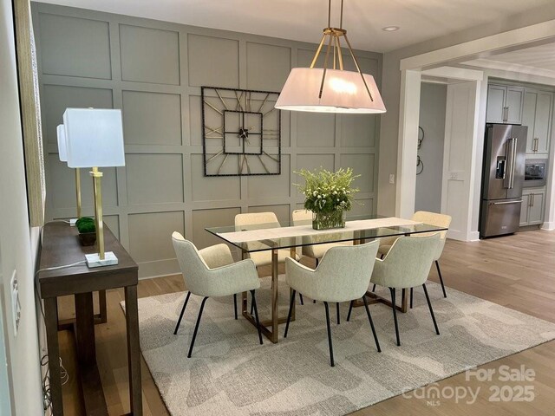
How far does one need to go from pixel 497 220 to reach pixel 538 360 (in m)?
4.42

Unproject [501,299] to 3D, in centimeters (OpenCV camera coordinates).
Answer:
(214, 87, 392)

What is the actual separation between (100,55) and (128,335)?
311 centimetres

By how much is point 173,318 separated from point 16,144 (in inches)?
96.7

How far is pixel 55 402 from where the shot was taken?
5.88ft

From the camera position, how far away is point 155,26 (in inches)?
166

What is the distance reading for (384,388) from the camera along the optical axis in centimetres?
241

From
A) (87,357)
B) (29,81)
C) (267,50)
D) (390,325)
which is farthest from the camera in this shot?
(267,50)

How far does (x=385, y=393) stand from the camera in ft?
7.76

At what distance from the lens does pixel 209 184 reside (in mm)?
4691

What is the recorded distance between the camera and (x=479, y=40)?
4262mm

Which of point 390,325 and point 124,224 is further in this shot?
point 124,224

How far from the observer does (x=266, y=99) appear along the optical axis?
4914 mm

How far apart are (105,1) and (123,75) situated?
2.27 ft

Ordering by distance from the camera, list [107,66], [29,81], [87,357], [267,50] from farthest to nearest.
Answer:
[267,50] → [107,66] → [87,357] → [29,81]

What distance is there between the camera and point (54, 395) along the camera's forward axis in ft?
5.87

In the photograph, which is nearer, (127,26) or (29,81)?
(29,81)

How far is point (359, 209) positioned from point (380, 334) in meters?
2.86

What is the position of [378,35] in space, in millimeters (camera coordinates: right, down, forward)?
(1169, -2002, 4746)

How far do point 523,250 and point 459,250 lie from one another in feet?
3.24

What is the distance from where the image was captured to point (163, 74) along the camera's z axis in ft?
14.1

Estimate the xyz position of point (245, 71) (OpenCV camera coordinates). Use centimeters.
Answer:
(-37, -158, 475)
